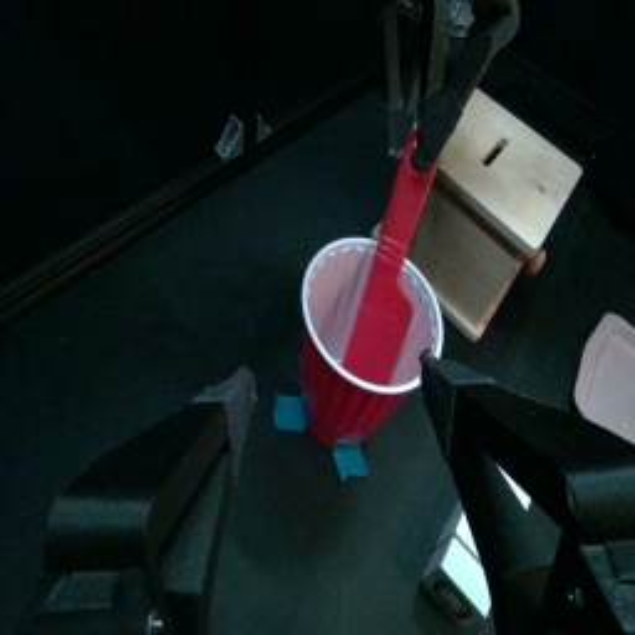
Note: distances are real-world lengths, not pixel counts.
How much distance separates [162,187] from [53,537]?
1.212 feet

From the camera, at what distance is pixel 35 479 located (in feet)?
0.897

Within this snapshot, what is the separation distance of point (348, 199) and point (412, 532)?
0.287 metres

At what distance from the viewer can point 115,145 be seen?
33.8 cm

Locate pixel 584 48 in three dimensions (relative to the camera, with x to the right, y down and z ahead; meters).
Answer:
(0.461, -0.355, 0.670)

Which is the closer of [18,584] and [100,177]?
[18,584]

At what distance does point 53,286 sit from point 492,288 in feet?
1.315

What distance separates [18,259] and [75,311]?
5.1 centimetres

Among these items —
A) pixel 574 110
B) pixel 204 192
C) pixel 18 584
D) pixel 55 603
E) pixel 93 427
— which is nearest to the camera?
pixel 55 603

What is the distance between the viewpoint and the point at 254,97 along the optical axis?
425 millimetres

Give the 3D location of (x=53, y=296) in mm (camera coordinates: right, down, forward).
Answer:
(-233, -16, 338)

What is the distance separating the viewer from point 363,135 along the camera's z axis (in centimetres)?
53.0

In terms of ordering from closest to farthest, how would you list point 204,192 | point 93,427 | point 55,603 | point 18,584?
point 55,603, point 18,584, point 93,427, point 204,192

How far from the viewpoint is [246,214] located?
0.425m

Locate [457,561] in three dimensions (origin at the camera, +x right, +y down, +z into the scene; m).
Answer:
(0.094, 0.123, 0.262)

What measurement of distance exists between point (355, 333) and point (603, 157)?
0.530 m

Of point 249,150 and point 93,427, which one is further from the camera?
point 249,150

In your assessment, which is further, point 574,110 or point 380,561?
point 574,110

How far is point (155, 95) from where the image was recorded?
0.346 metres

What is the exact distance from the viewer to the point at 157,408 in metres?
0.312

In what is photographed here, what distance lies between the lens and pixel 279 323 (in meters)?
0.369

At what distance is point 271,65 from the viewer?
0.428m

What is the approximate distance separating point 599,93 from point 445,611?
2.392ft
